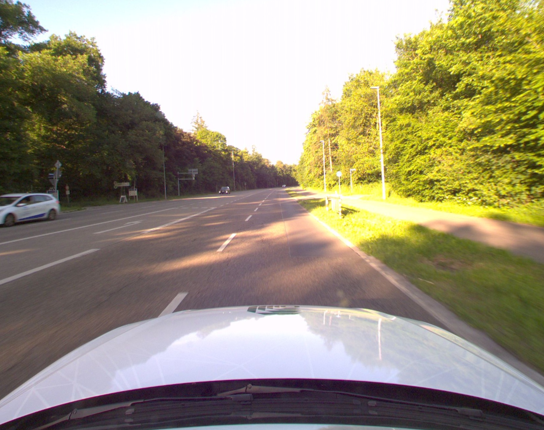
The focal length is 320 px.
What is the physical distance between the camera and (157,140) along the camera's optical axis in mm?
40911

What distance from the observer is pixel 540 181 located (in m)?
11.1

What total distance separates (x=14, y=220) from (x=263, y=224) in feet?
37.6

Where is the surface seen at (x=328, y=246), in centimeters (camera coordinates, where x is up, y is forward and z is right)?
(-77, 828, 143)

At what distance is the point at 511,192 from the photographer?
12023 millimetres

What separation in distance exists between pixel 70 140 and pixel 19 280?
3896cm

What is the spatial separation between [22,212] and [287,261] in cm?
1453

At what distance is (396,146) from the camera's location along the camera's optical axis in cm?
2127

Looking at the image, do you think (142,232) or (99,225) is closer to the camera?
(142,232)

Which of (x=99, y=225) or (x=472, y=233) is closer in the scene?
(x=472, y=233)

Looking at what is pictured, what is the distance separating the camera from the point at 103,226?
13.7m

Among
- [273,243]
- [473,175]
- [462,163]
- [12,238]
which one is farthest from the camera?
[462,163]

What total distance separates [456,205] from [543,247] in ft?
27.1

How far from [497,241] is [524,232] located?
4.37 ft

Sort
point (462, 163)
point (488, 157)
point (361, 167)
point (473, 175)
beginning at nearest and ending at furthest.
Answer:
point (488, 157), point (473, 175), point (462, 163), point (361, 167)

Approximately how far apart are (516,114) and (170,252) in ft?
39.2

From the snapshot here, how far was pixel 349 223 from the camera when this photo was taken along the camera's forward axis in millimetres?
12424

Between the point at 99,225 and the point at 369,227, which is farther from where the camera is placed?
the point at 99,225

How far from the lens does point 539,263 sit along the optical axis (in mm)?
6076

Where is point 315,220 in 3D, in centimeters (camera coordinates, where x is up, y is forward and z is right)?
(-21, 1466, 198)

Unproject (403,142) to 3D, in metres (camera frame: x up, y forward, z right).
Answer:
(4.87, 21.28, 8.89)

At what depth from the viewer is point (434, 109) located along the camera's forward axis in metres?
21.4

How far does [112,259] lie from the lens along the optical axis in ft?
23.6
